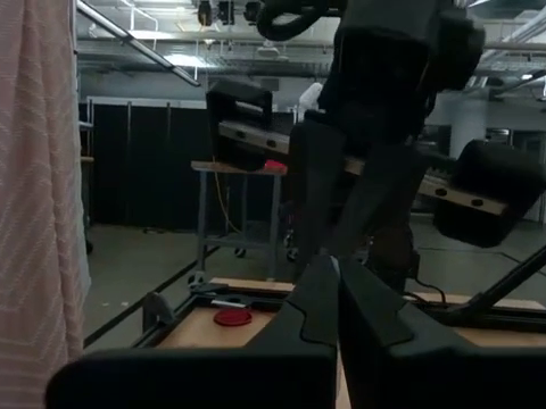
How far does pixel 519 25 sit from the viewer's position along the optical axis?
3.891m

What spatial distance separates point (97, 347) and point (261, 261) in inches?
71.05

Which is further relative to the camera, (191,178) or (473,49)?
(191,178)

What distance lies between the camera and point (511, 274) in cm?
61.5

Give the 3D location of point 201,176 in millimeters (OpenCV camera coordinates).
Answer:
(-545, -216, 2917)

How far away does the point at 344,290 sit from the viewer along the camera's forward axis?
0.273 feet

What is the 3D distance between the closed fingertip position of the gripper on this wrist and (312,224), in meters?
0.066

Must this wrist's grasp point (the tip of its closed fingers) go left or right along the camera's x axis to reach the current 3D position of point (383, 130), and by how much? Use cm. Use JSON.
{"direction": "right", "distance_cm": 4.3}

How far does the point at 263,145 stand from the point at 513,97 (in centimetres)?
624.4

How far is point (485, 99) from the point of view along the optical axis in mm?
5206

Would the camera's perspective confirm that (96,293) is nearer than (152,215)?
Yes

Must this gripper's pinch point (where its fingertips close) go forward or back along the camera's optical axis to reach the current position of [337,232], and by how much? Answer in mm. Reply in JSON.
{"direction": "forward", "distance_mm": 61}

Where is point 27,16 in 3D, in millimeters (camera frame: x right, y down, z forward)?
(-694, -535, 1103)

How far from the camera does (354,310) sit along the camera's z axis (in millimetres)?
78

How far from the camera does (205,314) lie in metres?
0.667

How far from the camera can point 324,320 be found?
0.220 ft

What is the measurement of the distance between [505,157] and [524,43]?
5.125 metres

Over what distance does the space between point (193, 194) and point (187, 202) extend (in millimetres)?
134

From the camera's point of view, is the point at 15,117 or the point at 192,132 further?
the point at 192,132

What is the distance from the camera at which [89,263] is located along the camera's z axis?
350.3cm

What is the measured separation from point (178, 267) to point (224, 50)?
313.0 cm

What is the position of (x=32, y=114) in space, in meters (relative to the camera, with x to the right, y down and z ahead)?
(-0.685, -0.259, 1.107)

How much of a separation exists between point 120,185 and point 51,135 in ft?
13.103

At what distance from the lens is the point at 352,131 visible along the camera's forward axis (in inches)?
7.97

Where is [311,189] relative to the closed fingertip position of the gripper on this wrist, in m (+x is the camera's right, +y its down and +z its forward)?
(0.000, -0.028, 0.074)

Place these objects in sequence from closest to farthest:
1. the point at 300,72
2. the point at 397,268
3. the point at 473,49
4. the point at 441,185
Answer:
the point at 473,49 < the point at 441,185 < the point at 397,268 < the point at 300,72

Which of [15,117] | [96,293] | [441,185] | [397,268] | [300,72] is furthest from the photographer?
[300,72]
